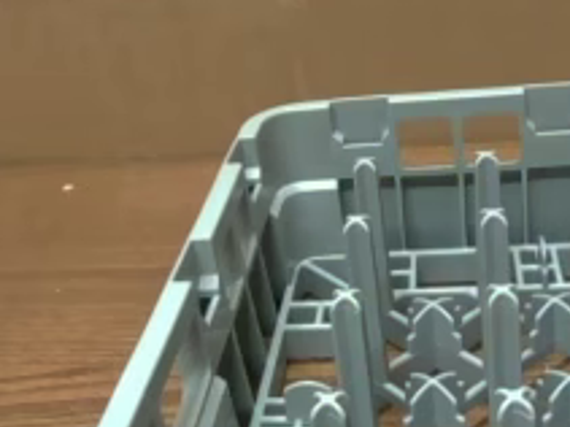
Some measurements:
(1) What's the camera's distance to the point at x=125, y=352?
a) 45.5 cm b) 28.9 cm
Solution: a
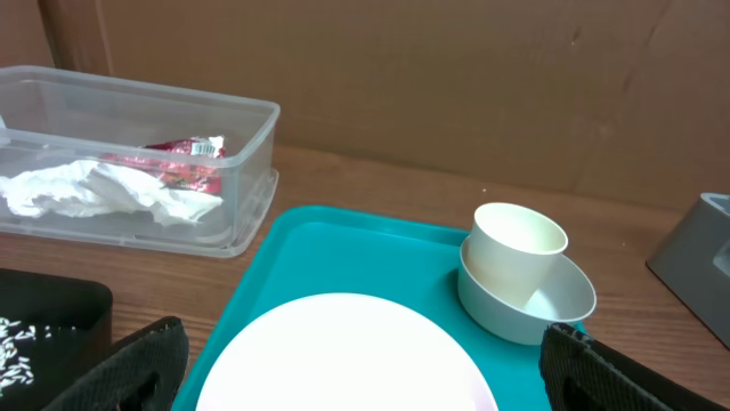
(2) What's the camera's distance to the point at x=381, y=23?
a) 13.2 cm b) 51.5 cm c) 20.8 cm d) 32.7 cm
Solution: b
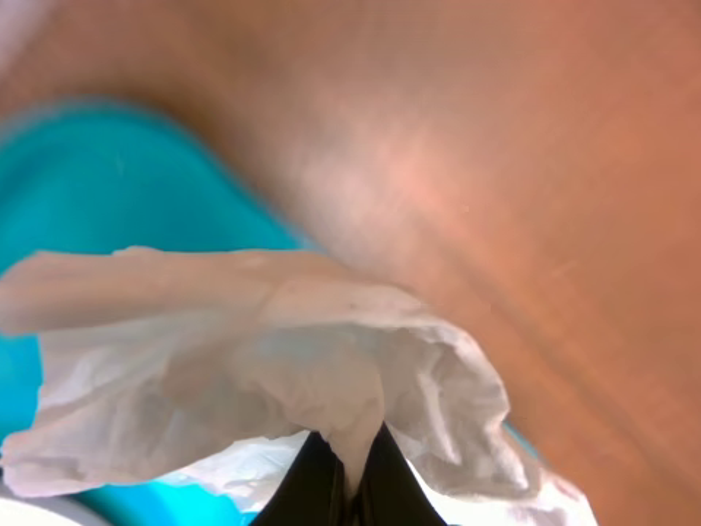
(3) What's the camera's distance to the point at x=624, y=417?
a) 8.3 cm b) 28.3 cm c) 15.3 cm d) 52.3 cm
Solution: b
